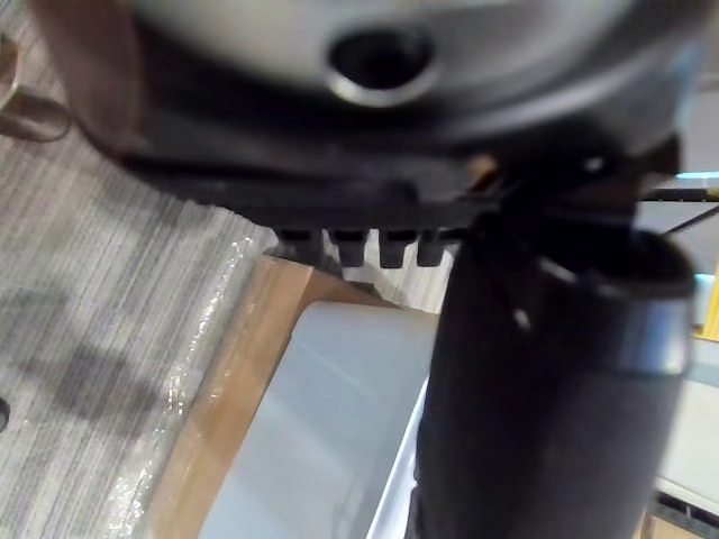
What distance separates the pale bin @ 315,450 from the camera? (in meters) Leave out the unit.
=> 0.425
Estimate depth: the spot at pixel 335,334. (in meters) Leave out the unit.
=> 0.485
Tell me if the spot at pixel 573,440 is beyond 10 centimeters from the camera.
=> No.
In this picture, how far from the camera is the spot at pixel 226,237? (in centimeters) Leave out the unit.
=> 67.4
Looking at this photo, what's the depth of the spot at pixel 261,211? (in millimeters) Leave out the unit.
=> 72
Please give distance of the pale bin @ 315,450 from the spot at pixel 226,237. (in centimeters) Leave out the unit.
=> 45.7
